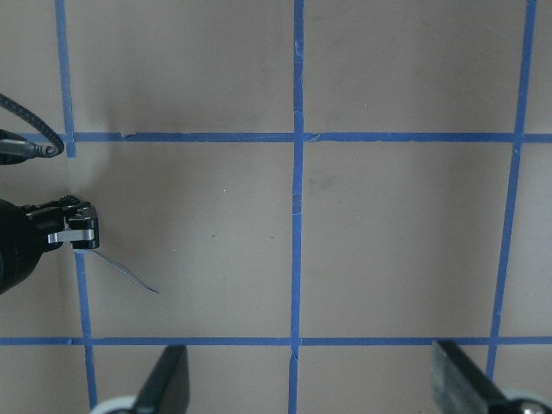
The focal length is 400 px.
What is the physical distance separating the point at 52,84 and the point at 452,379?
45.1 cm

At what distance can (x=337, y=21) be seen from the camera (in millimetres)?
409

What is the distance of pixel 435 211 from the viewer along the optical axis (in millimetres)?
449

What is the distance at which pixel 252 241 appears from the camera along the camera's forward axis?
45.4 cm

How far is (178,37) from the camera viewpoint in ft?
1.347

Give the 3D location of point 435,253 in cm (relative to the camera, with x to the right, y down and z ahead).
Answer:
(18.0, 5.3, 45.8)

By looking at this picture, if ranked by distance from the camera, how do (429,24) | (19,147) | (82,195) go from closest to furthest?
(19,147) → (429,24) → (82,195)

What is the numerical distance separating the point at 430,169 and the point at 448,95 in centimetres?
8.0

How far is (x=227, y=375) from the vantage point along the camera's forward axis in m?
0.487

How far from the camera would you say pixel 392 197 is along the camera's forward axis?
445mm

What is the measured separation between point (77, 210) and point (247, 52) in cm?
23.6

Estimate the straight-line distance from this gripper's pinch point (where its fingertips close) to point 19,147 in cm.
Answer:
29.4

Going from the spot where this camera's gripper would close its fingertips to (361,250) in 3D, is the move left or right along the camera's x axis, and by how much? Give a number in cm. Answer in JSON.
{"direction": "right", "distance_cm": 8.4}

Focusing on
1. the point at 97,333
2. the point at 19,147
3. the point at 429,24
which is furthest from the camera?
the point at 97,333

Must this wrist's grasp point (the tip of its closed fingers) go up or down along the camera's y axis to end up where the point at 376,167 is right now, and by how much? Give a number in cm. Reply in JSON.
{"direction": "up", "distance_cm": 10.1}

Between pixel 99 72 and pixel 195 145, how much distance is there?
0.401 ft

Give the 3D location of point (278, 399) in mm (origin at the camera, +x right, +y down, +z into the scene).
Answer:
(0, 237, 494)

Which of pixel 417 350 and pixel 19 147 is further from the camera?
pixel 417 350

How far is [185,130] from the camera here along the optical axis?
1.409 feet

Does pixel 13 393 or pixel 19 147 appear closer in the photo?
pixel 19 147

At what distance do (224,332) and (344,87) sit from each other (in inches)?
12.20

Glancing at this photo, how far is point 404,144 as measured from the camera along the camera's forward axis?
43.4 centimetres

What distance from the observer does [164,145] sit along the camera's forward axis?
0.432m

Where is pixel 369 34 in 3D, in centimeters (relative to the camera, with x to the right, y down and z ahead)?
(9.4, -17.8, 41.1)

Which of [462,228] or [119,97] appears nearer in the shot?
[119,97]

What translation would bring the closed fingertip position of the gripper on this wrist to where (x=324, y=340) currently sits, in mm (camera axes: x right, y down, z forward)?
(44, 101, 318)

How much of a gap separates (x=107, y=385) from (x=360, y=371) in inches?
12.19
